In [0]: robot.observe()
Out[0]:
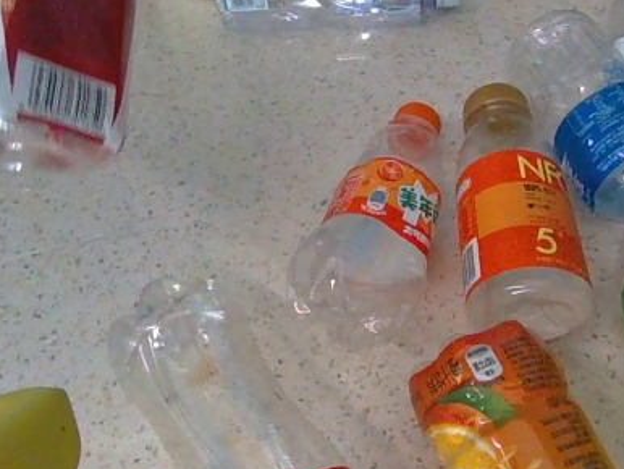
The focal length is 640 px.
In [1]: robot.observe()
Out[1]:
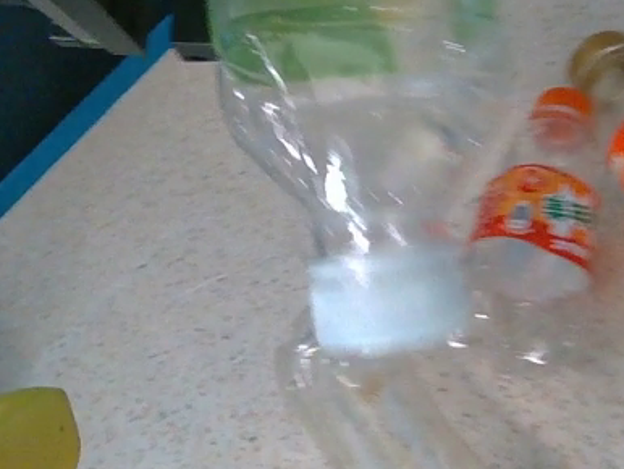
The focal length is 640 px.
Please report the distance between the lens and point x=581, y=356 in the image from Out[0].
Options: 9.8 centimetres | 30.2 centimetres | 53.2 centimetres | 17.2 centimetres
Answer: 30.2 centimetres
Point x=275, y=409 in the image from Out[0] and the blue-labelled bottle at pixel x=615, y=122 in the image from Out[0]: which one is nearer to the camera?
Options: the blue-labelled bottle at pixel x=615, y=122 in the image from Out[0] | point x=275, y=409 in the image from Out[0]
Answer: point x=275, y=409 in the image from Out[0]
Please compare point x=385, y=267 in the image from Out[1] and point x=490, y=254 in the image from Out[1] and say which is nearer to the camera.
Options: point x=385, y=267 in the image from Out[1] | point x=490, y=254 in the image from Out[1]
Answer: point x=385, y=267 in the image from Out[1]
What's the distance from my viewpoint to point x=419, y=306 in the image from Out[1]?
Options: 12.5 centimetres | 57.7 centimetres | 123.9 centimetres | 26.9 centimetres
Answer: 12.5 centimetres
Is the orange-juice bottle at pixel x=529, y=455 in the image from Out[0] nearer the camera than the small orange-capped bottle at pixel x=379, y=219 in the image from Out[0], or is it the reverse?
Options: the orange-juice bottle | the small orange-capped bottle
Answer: the orange-juice bottle
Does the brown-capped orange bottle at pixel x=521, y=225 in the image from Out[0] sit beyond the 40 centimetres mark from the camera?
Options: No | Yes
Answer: No
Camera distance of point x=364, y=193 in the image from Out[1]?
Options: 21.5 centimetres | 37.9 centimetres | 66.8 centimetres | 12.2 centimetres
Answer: 12.2 centimetres
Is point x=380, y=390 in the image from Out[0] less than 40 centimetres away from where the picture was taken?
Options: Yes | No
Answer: Yes
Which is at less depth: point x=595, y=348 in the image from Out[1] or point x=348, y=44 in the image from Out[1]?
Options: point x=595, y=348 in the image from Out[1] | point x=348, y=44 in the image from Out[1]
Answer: point x=348, y=44 in the image from Out[1]
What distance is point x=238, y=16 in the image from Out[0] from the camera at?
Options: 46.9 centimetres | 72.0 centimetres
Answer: 46.9 centimetres
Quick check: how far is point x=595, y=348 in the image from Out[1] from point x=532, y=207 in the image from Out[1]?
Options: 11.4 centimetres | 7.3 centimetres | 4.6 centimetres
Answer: 7.3 centimetres
